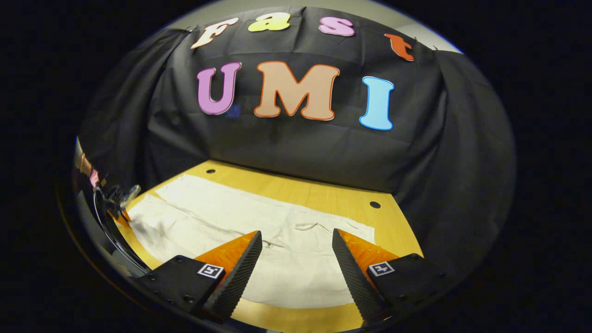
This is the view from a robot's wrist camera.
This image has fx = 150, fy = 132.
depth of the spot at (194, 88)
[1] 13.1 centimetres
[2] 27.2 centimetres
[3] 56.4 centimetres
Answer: 3
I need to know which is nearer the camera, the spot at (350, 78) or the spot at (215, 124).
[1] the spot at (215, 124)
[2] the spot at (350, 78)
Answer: 2
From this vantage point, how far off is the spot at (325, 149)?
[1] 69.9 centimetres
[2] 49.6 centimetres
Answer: 1
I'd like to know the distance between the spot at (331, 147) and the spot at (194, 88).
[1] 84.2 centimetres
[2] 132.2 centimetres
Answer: 1
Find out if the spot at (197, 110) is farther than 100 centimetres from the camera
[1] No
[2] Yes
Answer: 1
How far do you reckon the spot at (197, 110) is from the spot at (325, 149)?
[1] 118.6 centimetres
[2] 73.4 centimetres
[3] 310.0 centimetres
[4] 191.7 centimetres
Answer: 2
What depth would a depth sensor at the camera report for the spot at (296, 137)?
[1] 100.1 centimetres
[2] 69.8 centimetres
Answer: 2
